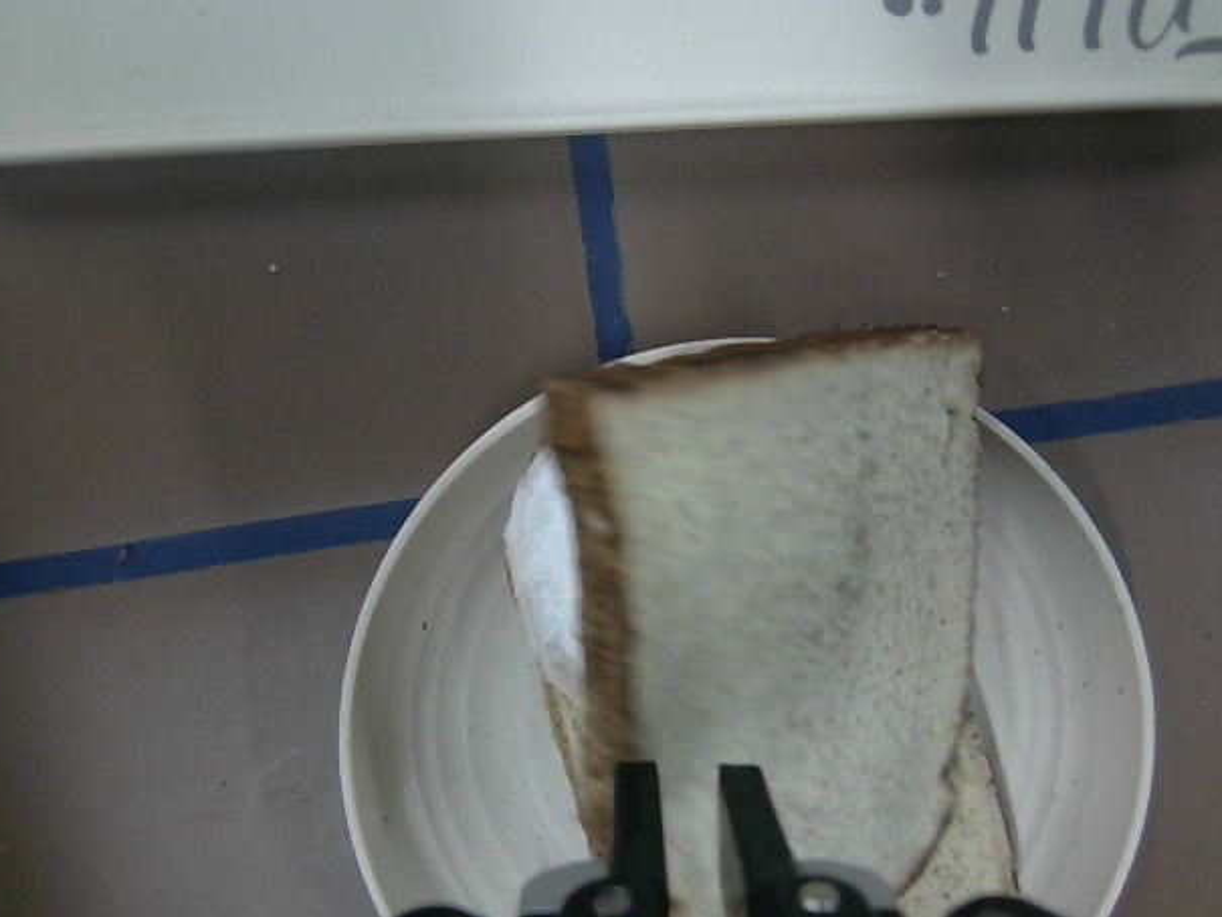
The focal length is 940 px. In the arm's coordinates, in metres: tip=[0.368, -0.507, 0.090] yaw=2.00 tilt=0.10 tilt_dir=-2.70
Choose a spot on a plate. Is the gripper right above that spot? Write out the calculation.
Plate: pixel (459, 802)
Where the gripper would land: (677, 766)
Gap right in the picture ≈ -0.055 m
Gap up in the picture ≈ -0.026 m
Picture right, in the arm's axes = (cos(yaw), sin(yaw)) = (cos(2.00), sin(2.00)) = (-0.416, 0.909)
Picture up, in the arm's axes = (-sin(yaw), cos(yaw)) = (-0.909, -0.416)
Move = gap right * picture right + gap up * picture up = -0.055 * (-0.416, 0.909) + (-0.026) * (-0.909, -0.416) = (0.047, -0.039) m
Target = tip + move = (0.368, -0.507) + (0.047, -0.039) = (0.415, -0.546) m
Distance to move = sqrt(0.047^2 + (-0.039)^2) = 0.061 m
Lined up (within 0.02 m)? 0.061 >= 0.02, so no
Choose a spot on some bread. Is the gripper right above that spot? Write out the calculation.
Bread: pixel (772, 495)
Where the gripper would land: (677, 766)
Gap right in the picture ≈ 0.020 m
Gap up in the picture ≈ 0.054 m
Picture right, in the arm's axes = (cos(yaw), sin(yaw)) = (cos(2.00), sin(2.00)) = (-0.416, 0.909)
Picture up, in the arm's axes = (-sin(yaw), cos(yaw)) = (-0.909, -0.416)
Move = gap right * picture right + gap up * picture up = 0.020 * (-0.416, 0.909) + 0.054 * (-0.909, -0.416) = (-0.057, -0.004) m
Target = tip + move = (0.368, -0.507) + (-0.057, -0.004) = (0.311, -0.511) m
Distance to move = sqrt((-0.057)^2 + (-0.004)^2) = 0.057 m
Lined up (within 0.02 m)? 0.057 >= 0.02, so no
